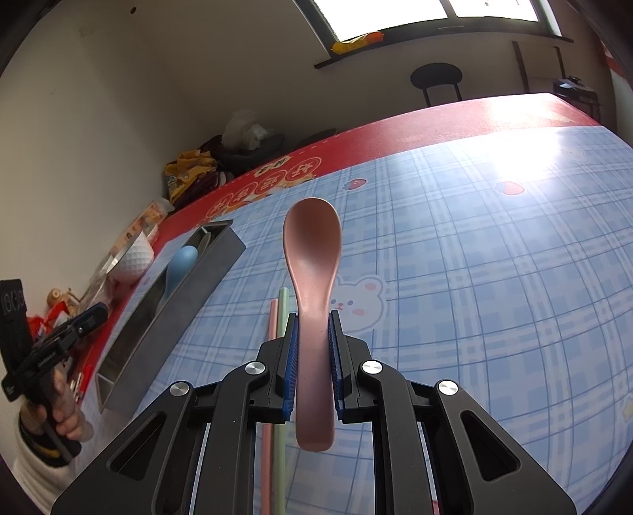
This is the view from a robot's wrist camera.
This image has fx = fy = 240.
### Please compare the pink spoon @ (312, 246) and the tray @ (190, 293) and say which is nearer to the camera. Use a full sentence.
Of the pink spoon @ (312, 246) and the tray @ (190, 293), the shallower in depth is the pink spoon.

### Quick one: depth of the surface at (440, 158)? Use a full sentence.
The surface at (440, 158) lies at roughly 242 mm from the camera.

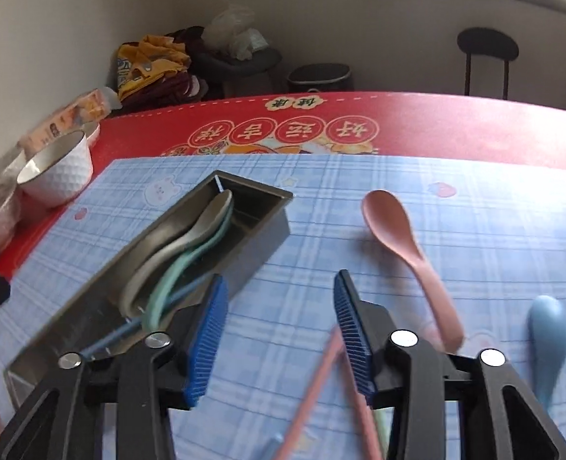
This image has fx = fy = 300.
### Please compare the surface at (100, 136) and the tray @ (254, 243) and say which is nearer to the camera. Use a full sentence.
Of the surface at (100, 136) and the tray @ (254, 243), the shallower in depth is the tray @ (254, 243).

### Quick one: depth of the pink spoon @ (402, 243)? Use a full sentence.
The pink spoon @ (402, 243) lies at roughly 223 mm from the camera.

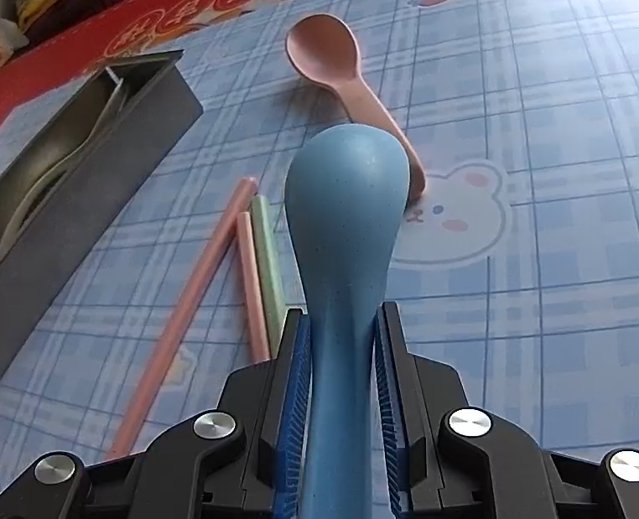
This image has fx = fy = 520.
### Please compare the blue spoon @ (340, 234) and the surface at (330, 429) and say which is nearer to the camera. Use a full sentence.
Of the blue spoon @ (340, 234) and the surface at (330, 429), the shallower in depth is the surface at (330, 429).

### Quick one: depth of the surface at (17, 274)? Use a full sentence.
The surface at (17, 274) lies at roughly 225 mm from the camera.

